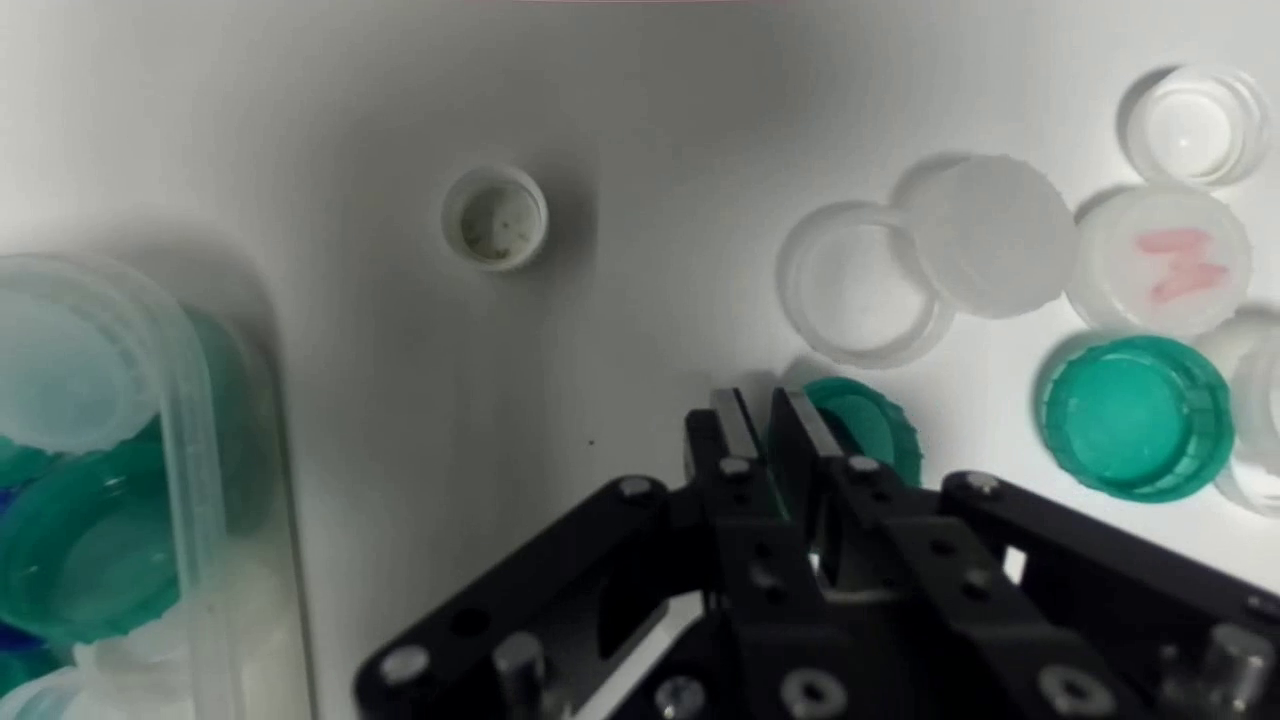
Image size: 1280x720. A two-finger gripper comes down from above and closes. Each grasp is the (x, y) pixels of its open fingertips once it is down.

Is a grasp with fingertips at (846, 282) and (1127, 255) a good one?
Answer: No

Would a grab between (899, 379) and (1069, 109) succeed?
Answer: Yes

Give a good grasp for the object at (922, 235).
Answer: [[928, 132], [1038, 353]]

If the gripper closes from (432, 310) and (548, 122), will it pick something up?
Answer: Yes

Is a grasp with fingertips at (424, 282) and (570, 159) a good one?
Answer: Yes

